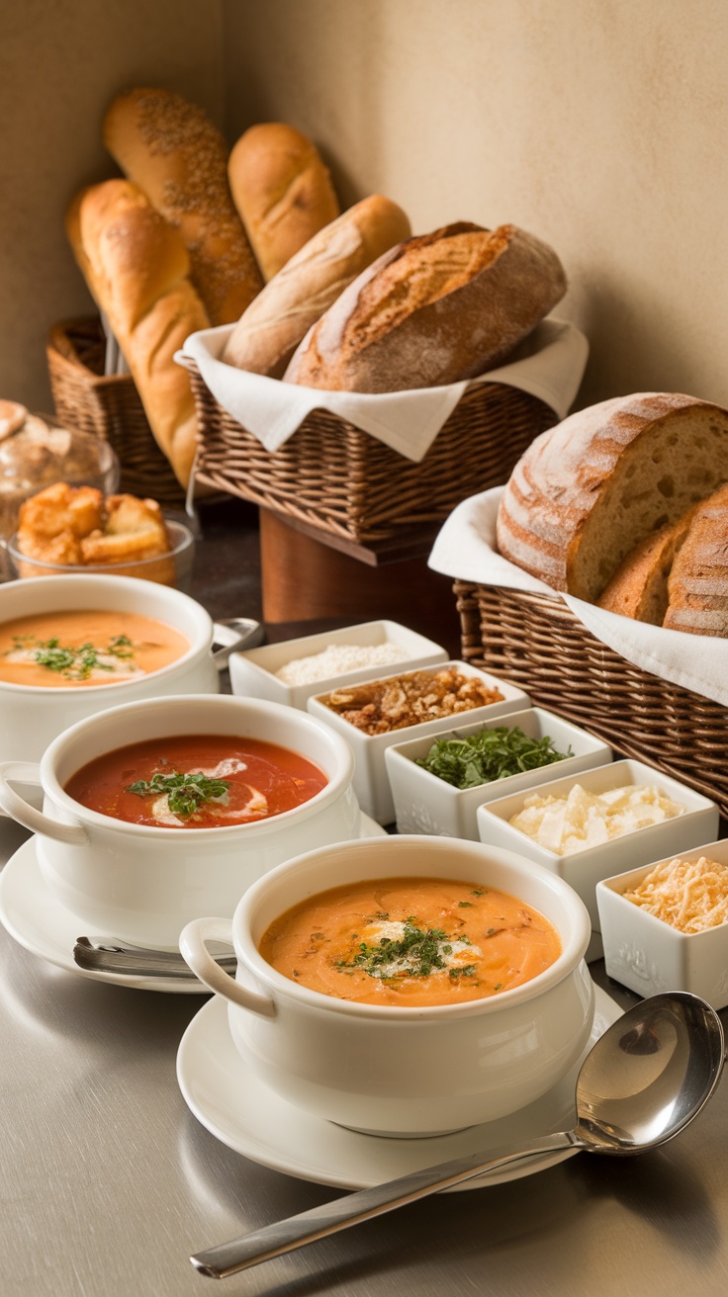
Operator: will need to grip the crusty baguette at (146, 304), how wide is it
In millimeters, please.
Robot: ~78 millimeters
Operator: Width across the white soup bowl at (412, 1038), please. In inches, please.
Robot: ~4.6 inches
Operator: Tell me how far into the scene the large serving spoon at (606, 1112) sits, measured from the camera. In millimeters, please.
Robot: ~771 millimeters
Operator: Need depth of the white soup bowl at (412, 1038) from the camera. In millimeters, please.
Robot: ~727 millimeters
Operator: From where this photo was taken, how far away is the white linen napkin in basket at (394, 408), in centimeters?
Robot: ~116.9 centimeters
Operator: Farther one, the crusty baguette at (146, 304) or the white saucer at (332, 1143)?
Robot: the crusty baguette
